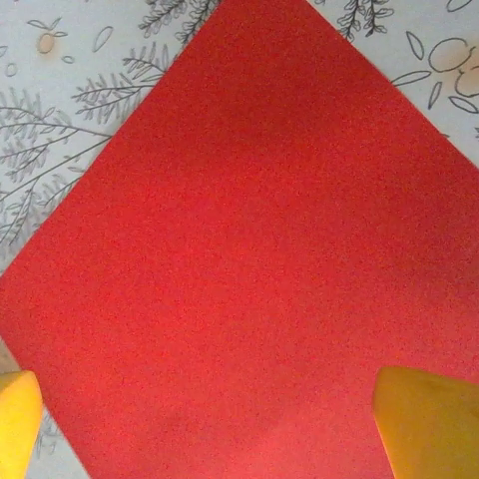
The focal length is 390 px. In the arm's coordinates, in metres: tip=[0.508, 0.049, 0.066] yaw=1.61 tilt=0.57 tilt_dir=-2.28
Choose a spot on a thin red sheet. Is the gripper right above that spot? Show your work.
Thin red sheet: pixel (275, 237)
Going straight down, the gripper lands at: (263, 332)
Error right in the picture: about 0.004 m
Error up in the picture: about 0.034 m
Picture right, in the arm's axes = (cos(yaw), sin(yaw)) = (cos(1.61), sin(1.61)) = (-0.039, 0.999)
Picture up, in the arm's axes = (-sin(yaw), cos(yaw)) = (-0.999, -0.039)
Move = error right * picture right + error up * picture up = 0.004 * (-0.039, 0.999) + 0.034 * (-0.999, -0.039) = (-0.034, 0.003) m
Goal = tip + move = (0.508, 0.049) + (-0.034, 0.003) = (0.474, 0.052) m
Distance to move = sqrt((-0.034)^2 + 0.003^2) = 0.034 m
Lined up (within 0.02 m)? 0.034 >= 0.02, so no
